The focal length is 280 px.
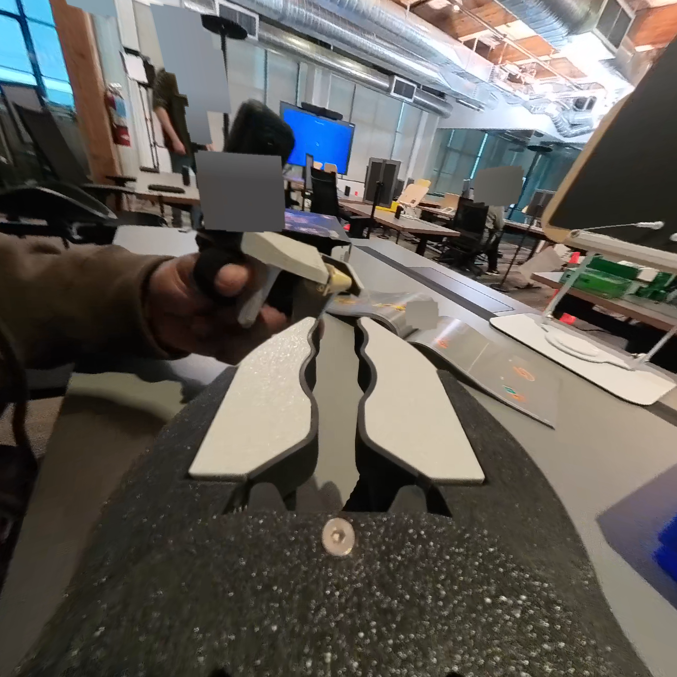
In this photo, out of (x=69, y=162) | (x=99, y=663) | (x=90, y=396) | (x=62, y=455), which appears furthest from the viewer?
(x=69, y=162)

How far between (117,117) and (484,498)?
3.17 meters

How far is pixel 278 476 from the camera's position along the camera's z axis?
0.07 metres

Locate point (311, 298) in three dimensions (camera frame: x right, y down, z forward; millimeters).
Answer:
(-19, -28, 202)

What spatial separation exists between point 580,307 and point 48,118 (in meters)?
3.19

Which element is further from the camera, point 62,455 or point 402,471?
point 62,455

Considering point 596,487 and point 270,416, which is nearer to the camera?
point 270,416

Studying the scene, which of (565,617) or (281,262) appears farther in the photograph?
(281,262)

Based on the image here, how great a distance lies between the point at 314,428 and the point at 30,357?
305mm

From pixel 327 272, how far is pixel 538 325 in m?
0.53

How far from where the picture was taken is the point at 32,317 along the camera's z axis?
0.23 meters

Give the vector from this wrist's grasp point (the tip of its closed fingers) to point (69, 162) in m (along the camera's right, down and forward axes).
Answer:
(-1.597, -1.037, 1.545)

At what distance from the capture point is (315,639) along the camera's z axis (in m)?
0.04

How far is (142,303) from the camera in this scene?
239 mm

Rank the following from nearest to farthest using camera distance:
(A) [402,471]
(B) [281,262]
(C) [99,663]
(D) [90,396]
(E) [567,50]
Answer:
(C) [99,663], (A) [402,471], (B) [281,262], (D) [90,396], (E) [567,50]

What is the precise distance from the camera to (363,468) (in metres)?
0.08

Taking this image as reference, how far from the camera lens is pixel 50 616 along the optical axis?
0.409 ft

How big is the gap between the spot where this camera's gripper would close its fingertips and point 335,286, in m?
0.02

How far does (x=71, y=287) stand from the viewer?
236mm

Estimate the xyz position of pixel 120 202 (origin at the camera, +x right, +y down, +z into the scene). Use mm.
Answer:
(-1699, -1054, 2209)

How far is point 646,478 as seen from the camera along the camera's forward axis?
252mm

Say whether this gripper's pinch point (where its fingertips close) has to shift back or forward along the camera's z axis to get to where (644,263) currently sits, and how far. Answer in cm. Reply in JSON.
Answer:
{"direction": "forward", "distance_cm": 26.1}

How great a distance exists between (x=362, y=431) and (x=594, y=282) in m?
1.84

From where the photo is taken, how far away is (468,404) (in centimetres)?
8.3

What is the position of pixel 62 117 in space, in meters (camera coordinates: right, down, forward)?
(-2.742, -2.196, 2.819)

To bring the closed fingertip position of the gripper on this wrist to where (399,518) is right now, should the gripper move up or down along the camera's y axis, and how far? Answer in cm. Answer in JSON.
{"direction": "down", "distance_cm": 4.2}

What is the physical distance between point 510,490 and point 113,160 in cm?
311.7
